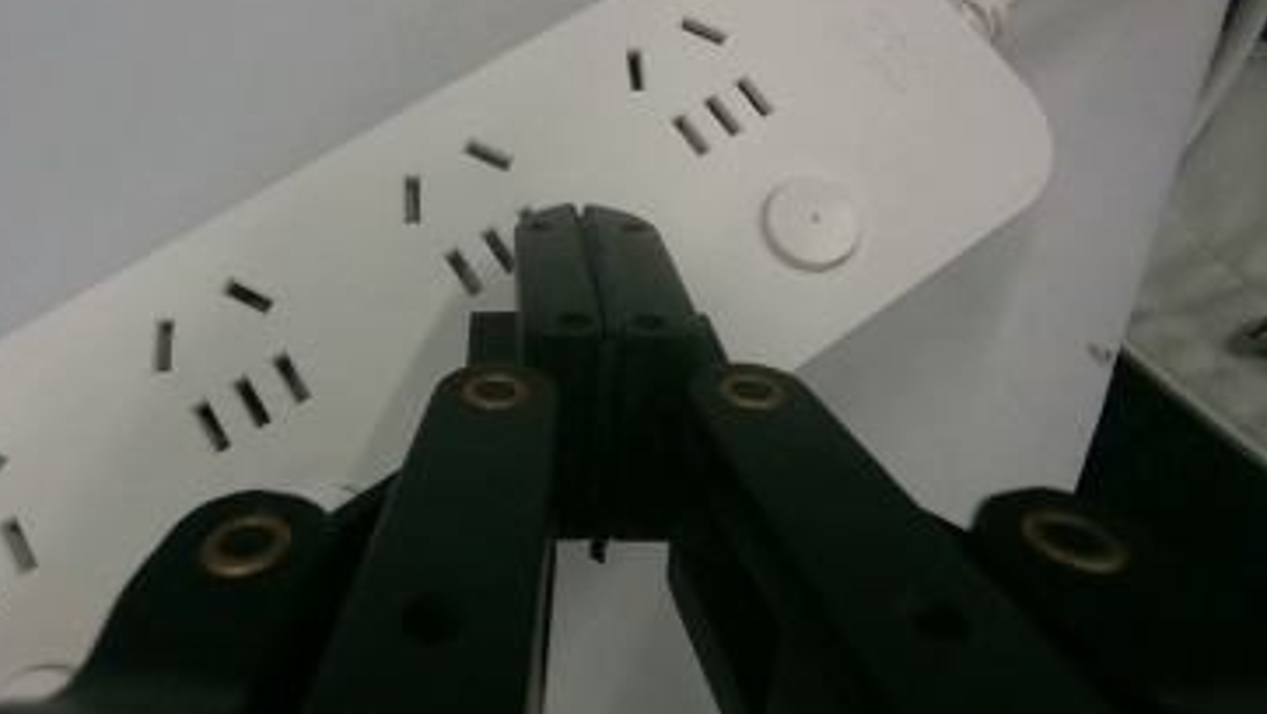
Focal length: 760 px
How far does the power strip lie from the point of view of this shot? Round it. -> The power strip sits about 11 cm away.
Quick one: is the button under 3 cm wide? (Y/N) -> Y
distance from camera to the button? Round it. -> Somewhere near 11 cm.
